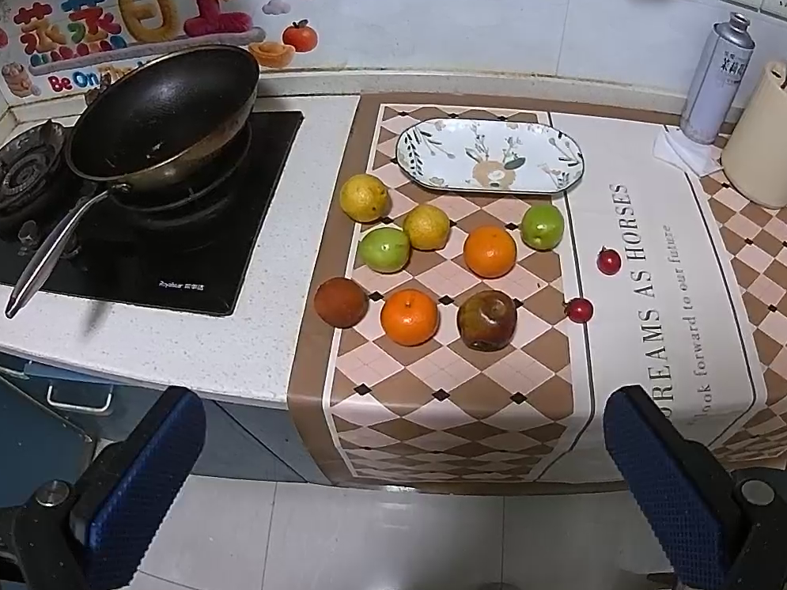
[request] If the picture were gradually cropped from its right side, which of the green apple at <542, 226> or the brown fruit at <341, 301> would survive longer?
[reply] The brown fruit.
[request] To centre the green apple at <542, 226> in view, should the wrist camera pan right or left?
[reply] Right.
